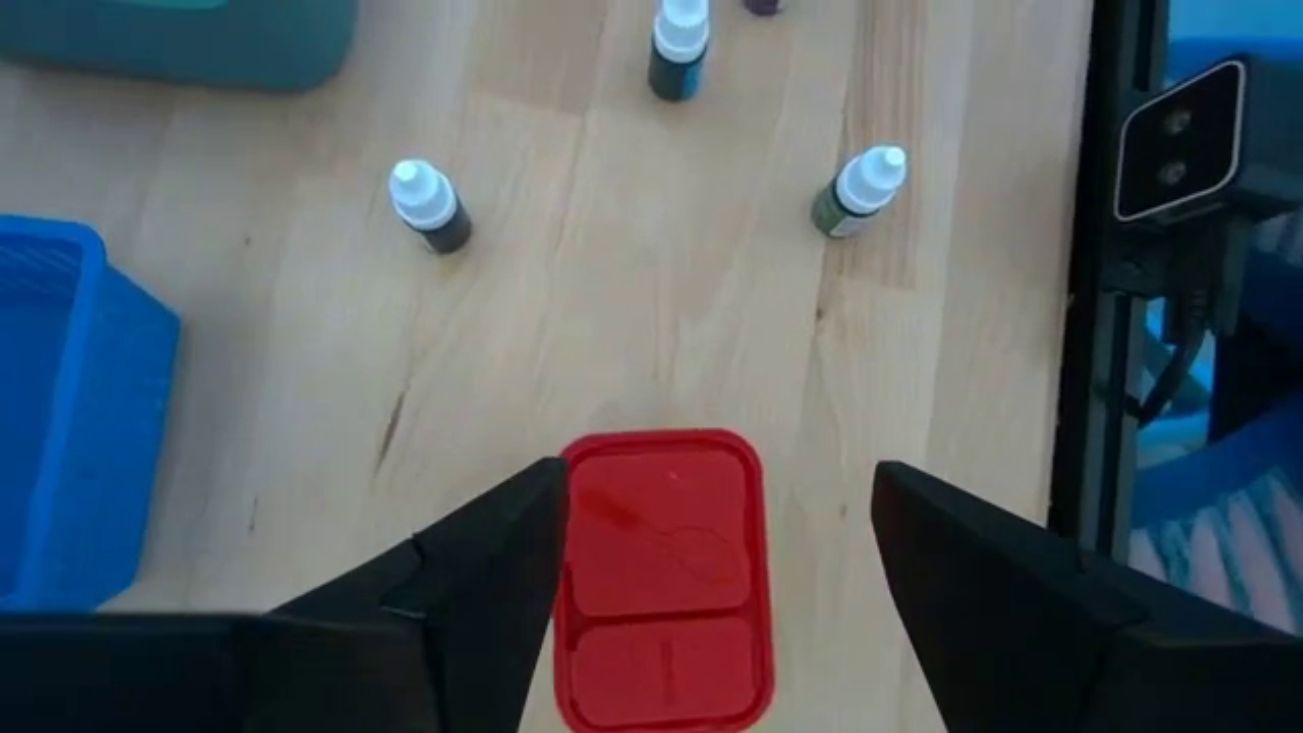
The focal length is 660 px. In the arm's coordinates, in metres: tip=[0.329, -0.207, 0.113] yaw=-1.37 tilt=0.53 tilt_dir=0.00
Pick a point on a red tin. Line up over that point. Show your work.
Red tin: pixel (662, 581)
Going straight down, the gripper lands at: (685, 488)
Gap right in the image ~ -0.005 m
Gap up in the image ~ -0.019 m
Image right, in the arm's axes = (cos(yaw), sin(yaw)) = (cos(-1.37), sin(-1.37)) = (0.199, -0.980)
Image up, in the arm's axes = (-sin(yaw), cos(yaw)) = (0.980, 0.199)
Move = gap right * image right + gap up * image up = -0.005 * (0.199, -0.980) + (-0.019) * (0.980, 0.199) = (-0.020, 0.001) m
Goal = tip + move = (0.329, -0.207) + (-0.020, 0.001) = (0.309, -0.206) m
Length of the move = sqrt((-0.020)**2 + 0.001**2) = 0.02002 m
Lined up already (within 0.02 m)? 0.02002 >= 0.02, so no
